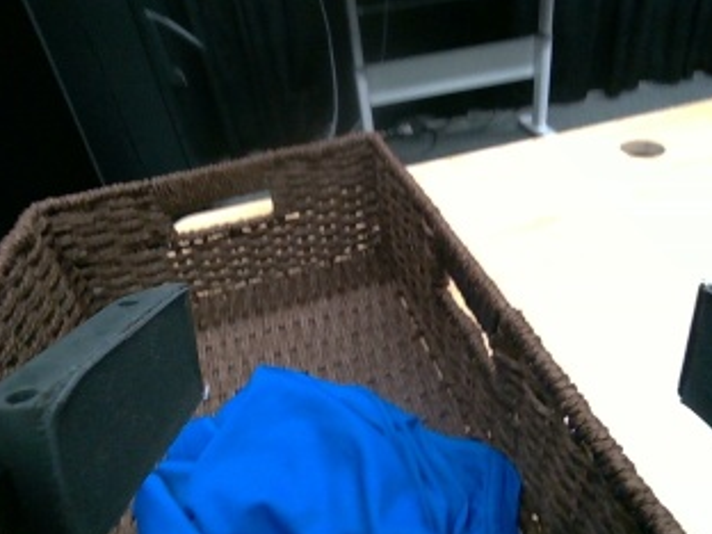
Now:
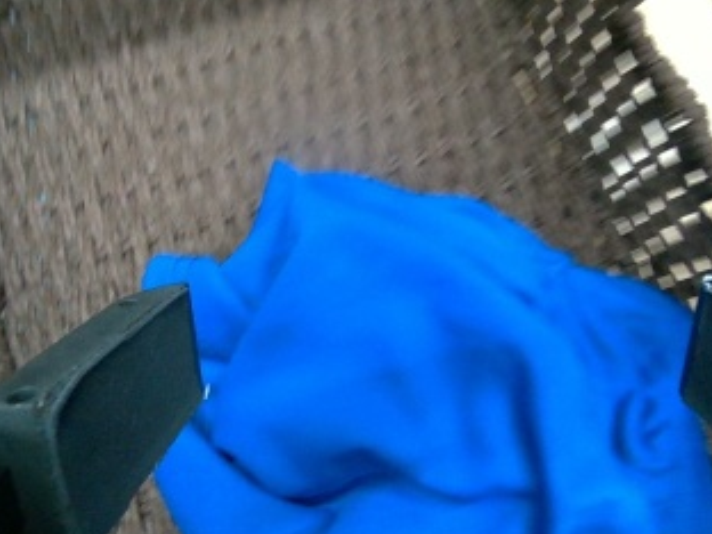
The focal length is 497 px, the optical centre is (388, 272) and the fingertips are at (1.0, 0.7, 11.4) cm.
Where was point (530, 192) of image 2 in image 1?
[421, 401]
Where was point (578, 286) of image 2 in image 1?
[423, 435]
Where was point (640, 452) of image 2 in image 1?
out of view
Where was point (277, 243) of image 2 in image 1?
[244, 399]
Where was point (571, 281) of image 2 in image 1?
[417, 430]
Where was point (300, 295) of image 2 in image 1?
[249, 422]
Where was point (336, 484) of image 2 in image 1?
out of view
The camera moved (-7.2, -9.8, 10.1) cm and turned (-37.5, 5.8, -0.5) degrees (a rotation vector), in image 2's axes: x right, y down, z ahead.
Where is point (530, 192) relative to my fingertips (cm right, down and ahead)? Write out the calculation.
In image 1: (421, 401)
Lens distortion: small
With the camera's turn undone = (421, 401) rotated by (37.5, -5.8, 0.5) degrees = (369, 61)
Parallax in x = 369 - 530 = -161 px
Pixels from centre = 369 - 388 = -19 px
Depth = (focal length * move right - pixels from centre * move ahead) / parallax = (497 * (-7.2) - (-19) * 10.1) / (-161) = (-3578.4 - (-191.9)) / (-161) = -3386.5 / (-161) = 21.0 cm
Right of the camera = (x - centre x) * depth / focal length = (530 - 388) * 21.0 / 497 = 6.0 cm
Down from the camera = (y - centre y) * depth / focal length = (192 - 272) * 21.0 / 497 = -3.4 cm
From the fingertips = (right, down, depth) - fingertips = (6.0, -3.4, 21.0) - (1.0, 0.7, 11.4) = (5.0, -4.1, 9.6) cm
Would the fingertips close on that exact spot? no
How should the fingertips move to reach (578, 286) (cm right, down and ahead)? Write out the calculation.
In image 1: (423, 435)
Lens distortion: small
With the camera's turn undone = (423, 435) rotated by (37.5, -5.8, 0.5) degrees = (371, 97)
Parallax in x = 371 - 578 = -207 px
Pixels from centre = 371 - 388 = -17 px
Depth = (focal length * move right - pixels from centre * move ahead) / parallax = (497 * (-7.2) - (-17) * 10.1) / (-207) = (-3578.4 - (-171.7)) / (-207) = -3406.7 / (-207) = 16.5 cm
Right of the camera = (x - centre x) * depth / focal length = (578 - 388) * 16.5 / 497 = 6.3 cm
Down from the camera = (y - centre y) * depth / focal length = (286 - 272) * 16.5 / 497 = 0.5 cm
From the fingertips = (right, down, depth) - fingertips = (6.3, 0.5, 16.5) - (1.0, 0.7, 11.4) = (5.3, -0.2, 5.1) cm
Would the fingertips close on that exact spot? no
